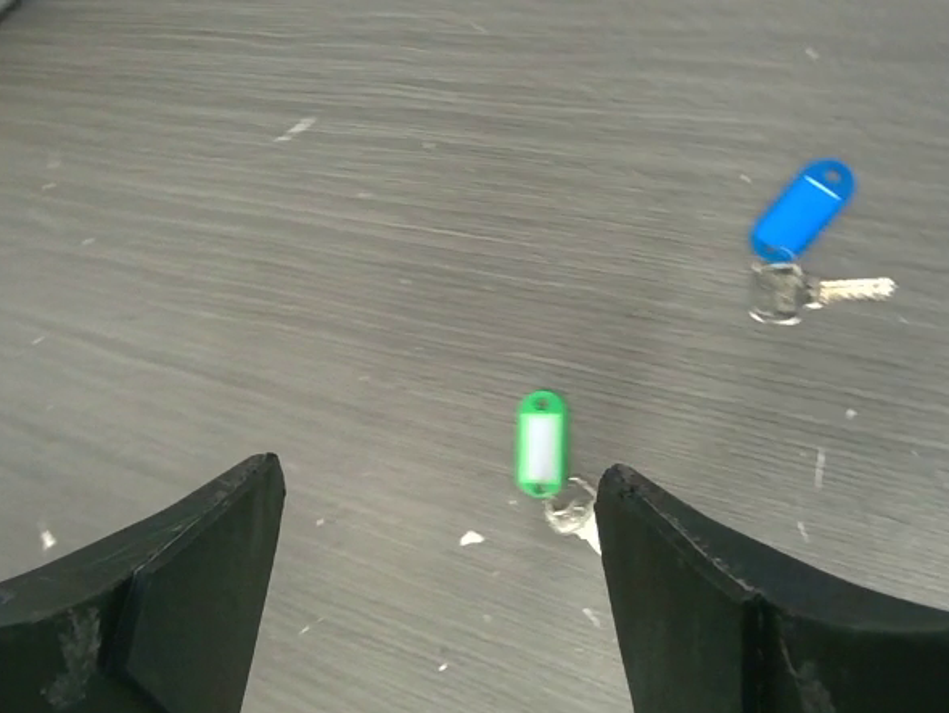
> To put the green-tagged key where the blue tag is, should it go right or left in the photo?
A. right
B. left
A.
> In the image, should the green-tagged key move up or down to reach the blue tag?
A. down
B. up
B.
